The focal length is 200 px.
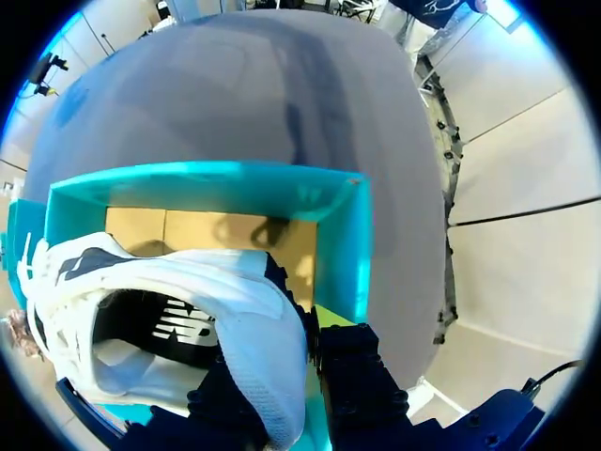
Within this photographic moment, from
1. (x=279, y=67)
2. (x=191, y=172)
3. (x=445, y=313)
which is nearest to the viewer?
(x=191, y=172)

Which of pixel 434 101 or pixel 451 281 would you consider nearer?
pixel 451 281

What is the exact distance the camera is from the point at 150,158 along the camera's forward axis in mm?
242

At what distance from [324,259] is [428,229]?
0.681 ft

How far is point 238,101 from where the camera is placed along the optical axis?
0.871 ft

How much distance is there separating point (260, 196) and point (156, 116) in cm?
30.0

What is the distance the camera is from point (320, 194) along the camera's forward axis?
147 mm

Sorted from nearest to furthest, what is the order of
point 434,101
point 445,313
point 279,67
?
point 279,67, point 445,313, point 434,101

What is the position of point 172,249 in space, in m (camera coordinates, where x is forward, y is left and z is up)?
(0.232, 0.173, -0.027)

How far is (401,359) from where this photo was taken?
25.8cm

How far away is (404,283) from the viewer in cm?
27.0

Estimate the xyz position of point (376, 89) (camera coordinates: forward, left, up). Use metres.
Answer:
(0.299, -0.153, 0.277)

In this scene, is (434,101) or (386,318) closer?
(386,318)

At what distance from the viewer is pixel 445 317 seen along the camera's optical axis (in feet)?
3.495

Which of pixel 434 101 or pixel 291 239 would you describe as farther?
pixel 434 101

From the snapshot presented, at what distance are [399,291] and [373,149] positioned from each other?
22.6 centimetres

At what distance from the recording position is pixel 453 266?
39.13 inches

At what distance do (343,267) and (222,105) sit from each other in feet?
0.998

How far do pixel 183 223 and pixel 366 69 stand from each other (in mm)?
457

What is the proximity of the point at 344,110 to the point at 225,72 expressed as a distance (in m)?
0.235

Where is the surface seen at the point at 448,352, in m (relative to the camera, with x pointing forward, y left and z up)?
(0.846, -0.998, -0.819)

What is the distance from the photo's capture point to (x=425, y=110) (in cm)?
31.2

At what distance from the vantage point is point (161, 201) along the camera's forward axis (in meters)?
0.188
